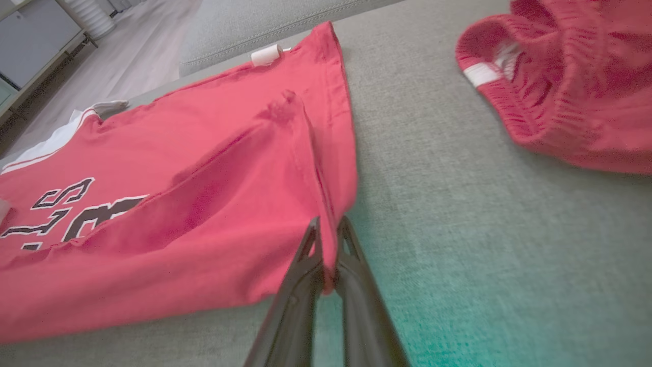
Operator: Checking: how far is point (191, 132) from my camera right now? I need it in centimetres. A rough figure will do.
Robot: 20
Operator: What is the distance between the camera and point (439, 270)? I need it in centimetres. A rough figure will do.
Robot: 11
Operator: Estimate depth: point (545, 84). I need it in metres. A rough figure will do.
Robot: 0.13
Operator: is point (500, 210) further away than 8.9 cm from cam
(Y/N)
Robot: Y
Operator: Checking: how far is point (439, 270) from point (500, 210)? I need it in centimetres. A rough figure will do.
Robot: 4
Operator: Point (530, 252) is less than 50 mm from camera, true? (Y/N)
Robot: N
